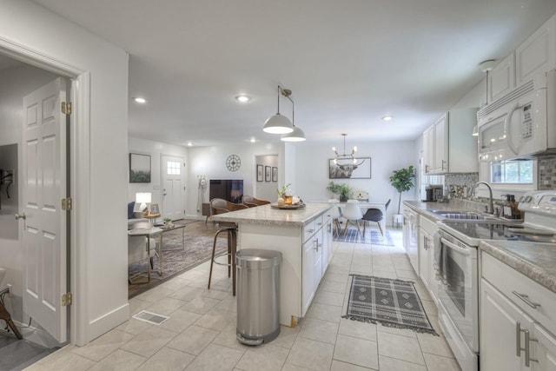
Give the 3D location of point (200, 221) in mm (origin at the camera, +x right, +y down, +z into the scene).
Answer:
(-2367, 1111, 7512)

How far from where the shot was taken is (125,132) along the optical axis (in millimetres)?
2162

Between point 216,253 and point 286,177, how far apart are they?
3.50 meters

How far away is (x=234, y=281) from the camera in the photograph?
2607 millimetres

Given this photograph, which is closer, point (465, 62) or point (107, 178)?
point (107, 178)

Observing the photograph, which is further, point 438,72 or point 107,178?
point 438,72

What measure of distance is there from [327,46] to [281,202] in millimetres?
1692

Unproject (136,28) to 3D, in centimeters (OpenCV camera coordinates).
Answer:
(-107, -119, 187)

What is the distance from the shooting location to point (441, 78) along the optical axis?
109 inches

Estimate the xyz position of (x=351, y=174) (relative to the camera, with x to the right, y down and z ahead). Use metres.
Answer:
(2.13, -0.33, 7.17)

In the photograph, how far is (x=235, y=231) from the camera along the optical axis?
9.05 ft

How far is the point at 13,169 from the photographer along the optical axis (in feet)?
8.25

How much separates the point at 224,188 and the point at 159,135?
2.30 m

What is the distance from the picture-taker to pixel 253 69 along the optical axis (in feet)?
8.32

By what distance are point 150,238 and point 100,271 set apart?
4.91ft

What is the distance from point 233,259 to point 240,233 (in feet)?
2.18

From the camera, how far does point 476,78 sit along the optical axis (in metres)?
2.77

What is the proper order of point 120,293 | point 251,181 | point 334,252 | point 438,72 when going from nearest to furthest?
1. point 120,293
2. point 438,72
3. point 334,252
4. point 251,181

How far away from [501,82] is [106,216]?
11.3ft

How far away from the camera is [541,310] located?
2.86 feet

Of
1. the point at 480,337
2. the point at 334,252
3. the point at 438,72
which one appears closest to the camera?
the point at 480,337

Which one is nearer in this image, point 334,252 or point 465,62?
point 465,62

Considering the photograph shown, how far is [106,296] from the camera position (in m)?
2.00
